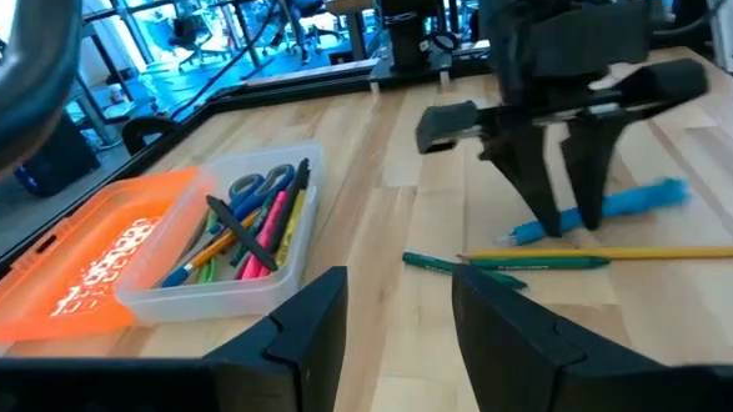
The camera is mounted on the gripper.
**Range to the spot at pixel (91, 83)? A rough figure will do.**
Relative to the camera, the spot at pixel (91, 83) sits at a depth of 340 centimetres.

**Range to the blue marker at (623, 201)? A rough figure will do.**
Relative to the camera, the blue marker at (623, 201) sits at a depth of 30 centimetres.

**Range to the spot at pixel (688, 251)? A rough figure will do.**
Relative to the camera, the spot at pixel (688, 251) sits at a depth of 25 centimetres.

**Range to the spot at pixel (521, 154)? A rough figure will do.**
Relative to the camera, the spot at pixel (521, 154) sits at a depth of 27 centimetres.

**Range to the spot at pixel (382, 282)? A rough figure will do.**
Relative to the camera, the spot at pixel (382, 282) sits at a depth of 29 centimetres.

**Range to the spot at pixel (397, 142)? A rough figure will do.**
Relative to the camera, the spot at pixel (397, 142) sits at a depth of 48 centimetres.

